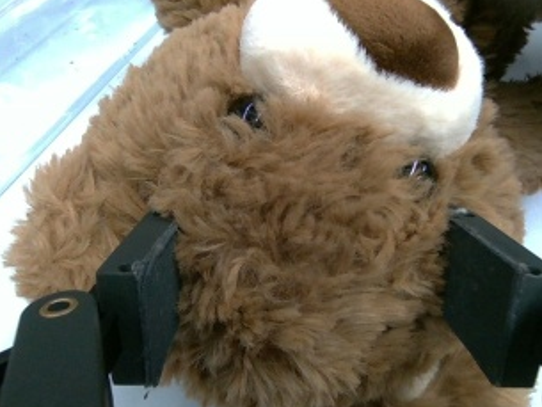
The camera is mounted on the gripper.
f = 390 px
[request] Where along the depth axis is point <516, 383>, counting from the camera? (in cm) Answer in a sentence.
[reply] Measured from the camera, point <516, 383> is 7.1cm away.
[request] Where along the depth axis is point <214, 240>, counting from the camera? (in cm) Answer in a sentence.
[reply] Measured from the camera, point <214, 240> is 8.2cm away.
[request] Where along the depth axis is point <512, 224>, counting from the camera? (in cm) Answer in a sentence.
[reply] Measured from the camera, point <512, 224> is 9.6cm away.
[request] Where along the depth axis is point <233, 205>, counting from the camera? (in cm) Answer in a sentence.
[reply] Measured from the camera, point <233, 205> is 8.1cm away.
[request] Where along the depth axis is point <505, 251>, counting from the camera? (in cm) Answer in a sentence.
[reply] Measured from the camera, point <505, 251> is 7.1cm away.
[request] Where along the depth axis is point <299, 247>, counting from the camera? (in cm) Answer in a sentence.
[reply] Measured from the camera, point <299, 247> is 8.0cm away.
